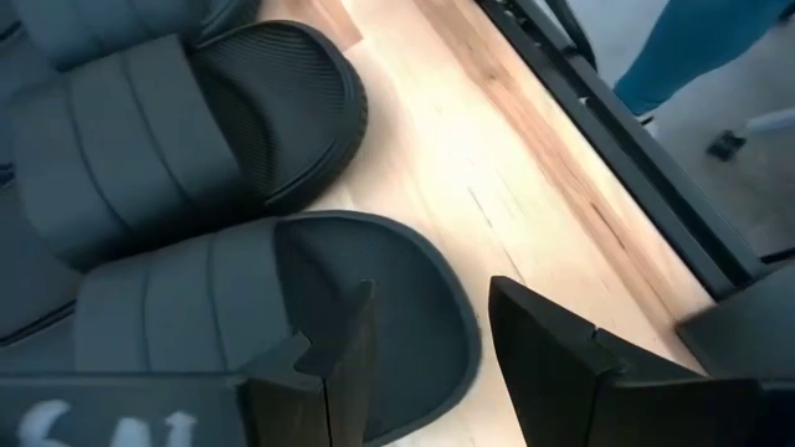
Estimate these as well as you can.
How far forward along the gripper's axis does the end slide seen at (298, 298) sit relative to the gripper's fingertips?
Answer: The gripper's remaining advance to be level with the end slide seen at (298, 298) is 24 mm.
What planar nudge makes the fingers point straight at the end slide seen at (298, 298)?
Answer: Aiming the tool tip at the end slide seen at (298, 298) without moving forward requires 45 mm left and 14 mm down.
